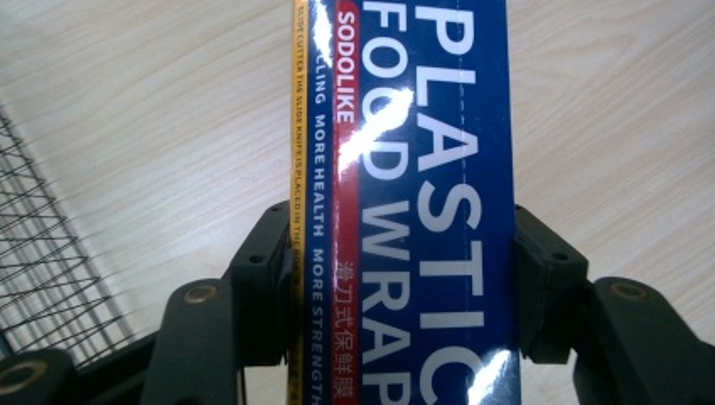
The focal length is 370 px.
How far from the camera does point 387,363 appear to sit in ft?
0.211

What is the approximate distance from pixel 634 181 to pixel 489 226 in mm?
246

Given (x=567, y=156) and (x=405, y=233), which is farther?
(x=567, y=156)

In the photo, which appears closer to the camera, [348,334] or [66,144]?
[348,334]

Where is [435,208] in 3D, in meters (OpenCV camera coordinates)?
(0.015, 0.001, 0.068)

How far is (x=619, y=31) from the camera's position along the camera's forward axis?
0.254 m

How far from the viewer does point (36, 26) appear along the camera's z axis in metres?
0.217

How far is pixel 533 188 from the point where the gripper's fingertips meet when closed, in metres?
0.169

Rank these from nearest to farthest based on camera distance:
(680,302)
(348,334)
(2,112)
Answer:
(348,334)
(2,112)
(680,302)

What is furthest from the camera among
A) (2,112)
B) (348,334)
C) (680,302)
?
(680,302)

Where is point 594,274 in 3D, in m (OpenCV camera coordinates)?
(0.159, 0.048, 0.245)

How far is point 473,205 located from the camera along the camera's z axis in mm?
69

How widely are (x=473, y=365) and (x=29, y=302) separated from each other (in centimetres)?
25.6

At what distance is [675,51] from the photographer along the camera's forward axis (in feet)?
0.847

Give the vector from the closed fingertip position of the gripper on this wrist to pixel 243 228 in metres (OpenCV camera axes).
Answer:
(-0.079, 0.008, 0.111)

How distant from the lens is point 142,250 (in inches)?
8.56

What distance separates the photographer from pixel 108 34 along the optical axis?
22.1 centimetres

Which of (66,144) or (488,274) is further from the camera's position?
(66,144)

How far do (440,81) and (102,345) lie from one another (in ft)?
0.799

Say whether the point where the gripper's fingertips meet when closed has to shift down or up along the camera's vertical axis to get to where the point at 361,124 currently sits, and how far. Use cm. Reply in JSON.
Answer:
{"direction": "up", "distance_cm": 2.2}

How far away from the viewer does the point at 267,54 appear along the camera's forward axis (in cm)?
23.1

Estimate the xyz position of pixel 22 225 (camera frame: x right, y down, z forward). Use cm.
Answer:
(-19.5, 1.3, 21.2)

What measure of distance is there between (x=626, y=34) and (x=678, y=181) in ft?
0.358

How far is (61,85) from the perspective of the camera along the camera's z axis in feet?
0.713

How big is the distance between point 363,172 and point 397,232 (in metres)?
0.012

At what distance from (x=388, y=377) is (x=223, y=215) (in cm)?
18.3

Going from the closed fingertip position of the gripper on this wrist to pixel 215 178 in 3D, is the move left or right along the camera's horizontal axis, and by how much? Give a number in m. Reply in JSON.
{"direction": "left", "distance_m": 0.097}
